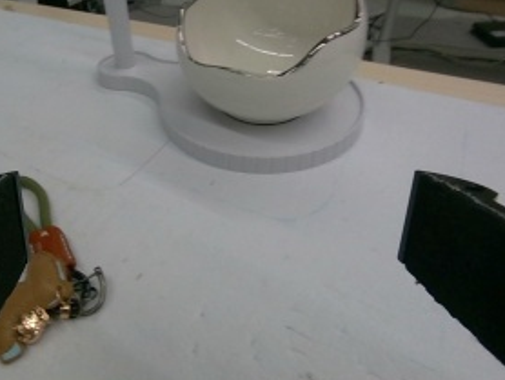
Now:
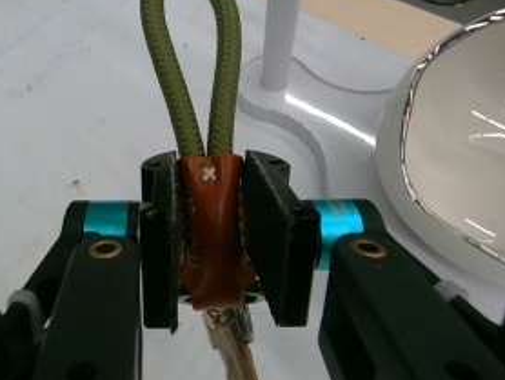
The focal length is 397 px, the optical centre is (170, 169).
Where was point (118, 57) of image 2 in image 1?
[9, 71]
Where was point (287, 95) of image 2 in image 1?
[135, 69]
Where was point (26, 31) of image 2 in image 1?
out of view
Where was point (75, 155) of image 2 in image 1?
out of view
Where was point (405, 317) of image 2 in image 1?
on the gripper
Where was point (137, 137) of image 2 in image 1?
[18, 109]
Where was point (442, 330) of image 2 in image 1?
on the gripper
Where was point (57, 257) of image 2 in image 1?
on the gripper
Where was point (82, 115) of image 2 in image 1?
out of view
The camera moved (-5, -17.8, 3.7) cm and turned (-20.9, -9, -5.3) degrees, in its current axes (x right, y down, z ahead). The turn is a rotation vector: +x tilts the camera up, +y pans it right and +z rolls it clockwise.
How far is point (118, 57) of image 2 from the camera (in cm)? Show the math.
Match in image 1: (9, 71)
Lens distortion: small
With the camera's turn undone = (9, 71) rotated by (20.9, 9, 5.3) degrees = (74, -110)
Parallax in y = -110 − 57 = -167 px
Pixels from centre = -110 − 169 = -279 px
Depth = (focal length × move down − pixels from centre × move ahead) / parallax = (397 × (-17.8) − (-279) × 3.7) / (-167) = (-7066.6 − (-1032.3)) / (-167) = -6034.3 / (-167) = 36.1 cm
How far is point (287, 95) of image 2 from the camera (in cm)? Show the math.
Match in image 1: (135, 69)
Lens distortion: small
With the camera's turn undone = (135, 69) rotated by (20.9, 9, 5.3) degrees = (216, -110)
Parallax in y = -110 − 95 = -205 px
Pixels from centre = -110 − 169 = -279 px
Depth = (focal length × move down − pixels from centre × move ahead) / parallax = (397 × (-17.8) − (-279) × 3.7) / (-205) = (-7066.6 − (-1032.3)) / (-205) = -6034.3 / (-205) = 29.4 cm
